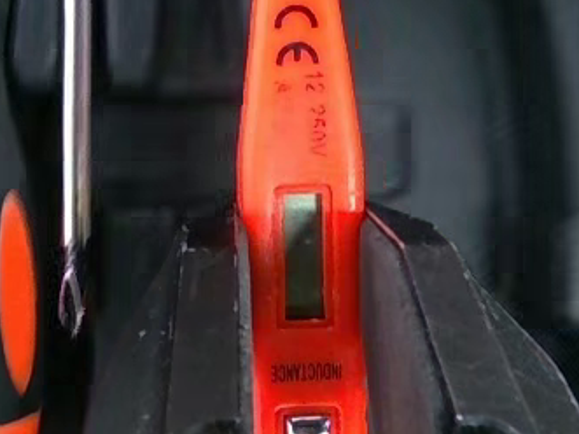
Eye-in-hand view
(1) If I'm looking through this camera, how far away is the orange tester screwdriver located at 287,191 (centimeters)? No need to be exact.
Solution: It's 9 cm away.
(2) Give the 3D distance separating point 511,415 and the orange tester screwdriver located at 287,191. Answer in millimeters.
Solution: Just about 41 mm.
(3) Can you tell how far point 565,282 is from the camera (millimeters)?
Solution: The depth is 122 mm.
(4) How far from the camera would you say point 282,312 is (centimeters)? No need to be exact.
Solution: 9 cm, roughly.
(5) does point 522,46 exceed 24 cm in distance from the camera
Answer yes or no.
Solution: no
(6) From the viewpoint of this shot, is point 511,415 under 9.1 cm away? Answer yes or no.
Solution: yes
